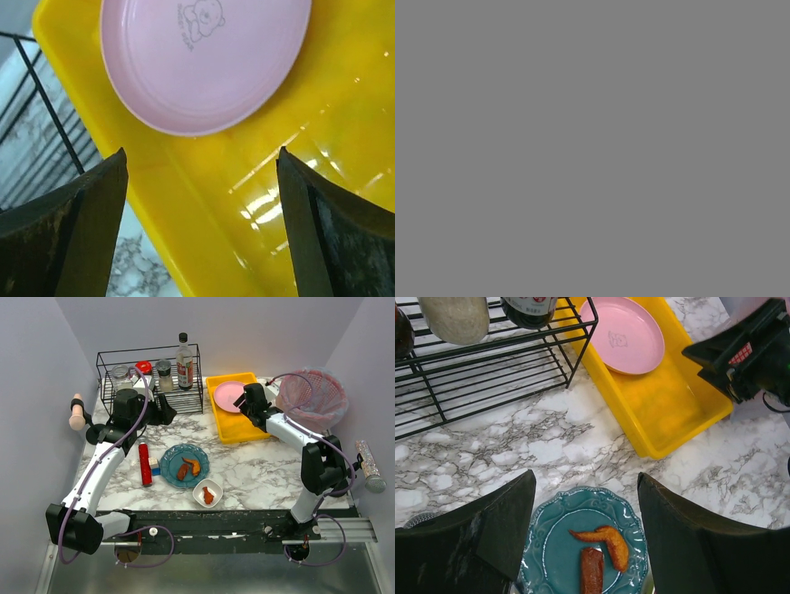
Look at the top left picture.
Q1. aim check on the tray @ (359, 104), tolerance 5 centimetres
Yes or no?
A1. No

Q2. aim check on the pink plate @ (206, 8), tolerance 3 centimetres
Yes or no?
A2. No

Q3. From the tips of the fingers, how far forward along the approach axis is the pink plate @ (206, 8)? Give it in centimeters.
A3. 18.2 centimetres

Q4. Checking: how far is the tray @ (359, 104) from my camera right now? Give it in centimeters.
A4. 24.3 centimetres

